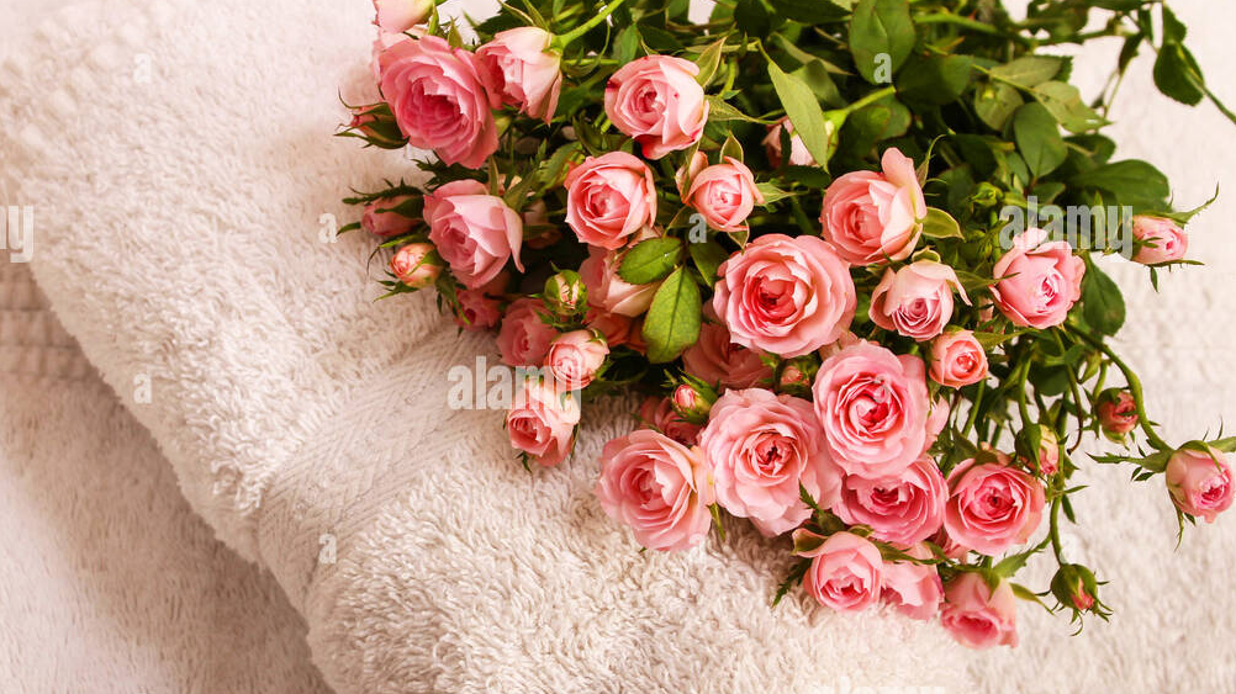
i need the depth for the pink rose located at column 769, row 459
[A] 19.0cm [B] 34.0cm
[B]

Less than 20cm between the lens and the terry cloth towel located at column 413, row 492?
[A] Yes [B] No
[B]

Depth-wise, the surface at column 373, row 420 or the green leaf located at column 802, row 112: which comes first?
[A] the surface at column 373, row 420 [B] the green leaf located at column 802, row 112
[B]

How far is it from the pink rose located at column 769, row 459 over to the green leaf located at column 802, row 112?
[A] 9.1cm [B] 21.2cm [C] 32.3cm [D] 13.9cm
[A]

